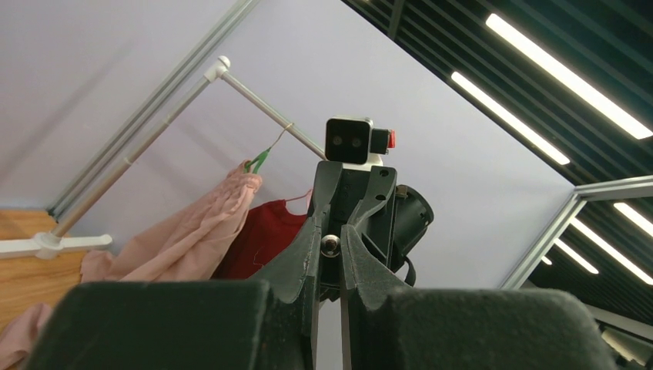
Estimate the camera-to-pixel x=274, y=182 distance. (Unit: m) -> approximately 0.867 m
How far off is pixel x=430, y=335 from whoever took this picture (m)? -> approximately 0.032 m
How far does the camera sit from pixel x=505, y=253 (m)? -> approximately 0.840 m
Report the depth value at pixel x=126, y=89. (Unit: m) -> approximately 0.806 m
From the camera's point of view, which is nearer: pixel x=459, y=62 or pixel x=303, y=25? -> pixel x=303, y=25
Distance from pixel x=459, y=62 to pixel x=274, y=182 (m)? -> approximately 2.534 m
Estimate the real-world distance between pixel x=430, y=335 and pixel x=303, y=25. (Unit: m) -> approximately 0.980 m
